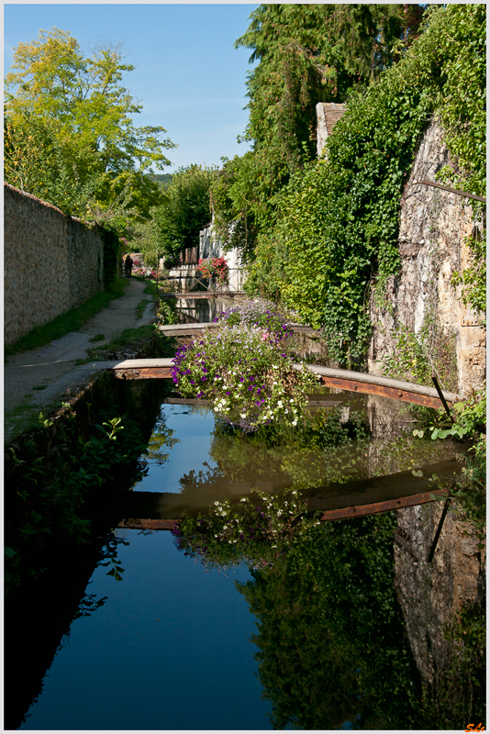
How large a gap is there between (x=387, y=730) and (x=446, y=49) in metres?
8.46

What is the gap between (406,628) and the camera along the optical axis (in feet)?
13.1

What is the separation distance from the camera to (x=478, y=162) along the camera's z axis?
23.4 ft

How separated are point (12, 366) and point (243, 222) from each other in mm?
17064

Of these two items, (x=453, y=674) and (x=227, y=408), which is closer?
(x=453, y=674)

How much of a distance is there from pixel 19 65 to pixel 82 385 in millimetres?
32175

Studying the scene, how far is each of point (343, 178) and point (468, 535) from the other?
24.4 ft

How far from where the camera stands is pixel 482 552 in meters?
4.87

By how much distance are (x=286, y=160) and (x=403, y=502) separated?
1276cm

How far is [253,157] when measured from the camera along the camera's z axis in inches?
738

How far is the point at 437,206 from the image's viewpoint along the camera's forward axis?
28.7ft

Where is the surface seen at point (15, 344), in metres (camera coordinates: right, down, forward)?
(-3.88, -0.38, 9.43)

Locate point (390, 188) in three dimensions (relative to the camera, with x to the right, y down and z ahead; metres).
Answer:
(2.59, -3.18, 9.95)

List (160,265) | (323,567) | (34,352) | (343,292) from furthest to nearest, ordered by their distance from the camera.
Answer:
(160,265), (343,292), (34,352), (323,567)

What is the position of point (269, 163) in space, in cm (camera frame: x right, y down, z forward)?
(73, -609, 1675)

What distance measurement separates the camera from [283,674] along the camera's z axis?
3.63 metres

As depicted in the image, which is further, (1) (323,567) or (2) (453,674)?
(1) (323,567)

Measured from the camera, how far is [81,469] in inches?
219

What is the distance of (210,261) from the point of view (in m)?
30.8

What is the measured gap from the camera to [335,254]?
10969mm

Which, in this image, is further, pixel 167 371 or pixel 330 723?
pixel 167 371

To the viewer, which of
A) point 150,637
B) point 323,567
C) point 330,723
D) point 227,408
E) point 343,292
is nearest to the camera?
point 330,723

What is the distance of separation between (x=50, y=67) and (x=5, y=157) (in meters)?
18.1
